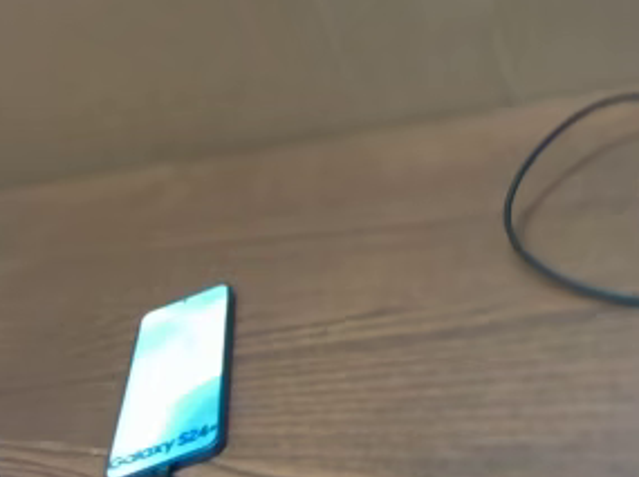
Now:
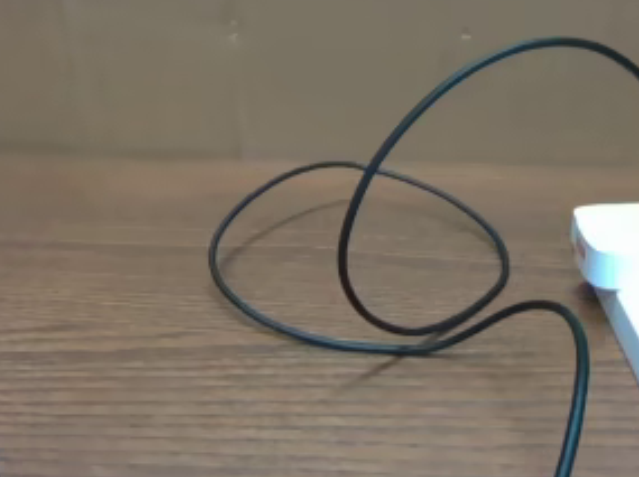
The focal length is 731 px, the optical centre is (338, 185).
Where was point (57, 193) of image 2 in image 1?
[346, 176]
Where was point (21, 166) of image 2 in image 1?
[309, 154]
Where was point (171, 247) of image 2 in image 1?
[463, 216]
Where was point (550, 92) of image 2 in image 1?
out of view
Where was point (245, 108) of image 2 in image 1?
[506, 56]
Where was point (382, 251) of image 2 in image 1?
out of view
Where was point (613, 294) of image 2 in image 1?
out of view
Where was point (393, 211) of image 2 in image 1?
out of view
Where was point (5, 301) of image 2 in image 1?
[327, 291]
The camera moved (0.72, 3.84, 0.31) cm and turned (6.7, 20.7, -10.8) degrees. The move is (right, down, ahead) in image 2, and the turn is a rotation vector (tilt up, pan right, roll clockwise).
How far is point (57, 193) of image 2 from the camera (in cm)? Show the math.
Match in image 1: (346, 176)
Lens distortion: small
Without the rotation = (346, 176) rotated by (-6.7, -20.7, 10.8) degrees = (65, 240)
Parallax in y = 240 − 193 = 47 px
Pixels from centre = 240 − 185 = 55 px
Depth = (focal length × move down − pixels from centre × move ahead) ÷ parallax = (731 × 3.84 − 55 × 0.31) ÷ 47 = (2807.04 − 17.05) ÷ 47 = 2789.99 ÷ 47 = 59.4 cm
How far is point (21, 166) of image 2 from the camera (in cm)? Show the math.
Match in image 1: (309, 154)
Lens distortion: small
Without the rotation = (309, 154) rotated by (-6.7, -20.7, 10.8) degrees = (28, 209)
Parallax in y = 209 − 166 = 43 px
Pixels from centre = 209 − 185 = 24 px
Depth = (focal length × move down − pixels from centre × move ahead) ÷ parallax = (731 × 3.84 − 24 × 0.31) ÷ 43 = (2807.04 − 7.44) ÷ 43 = 2799.6 ÷ 43 = 65.1 cm
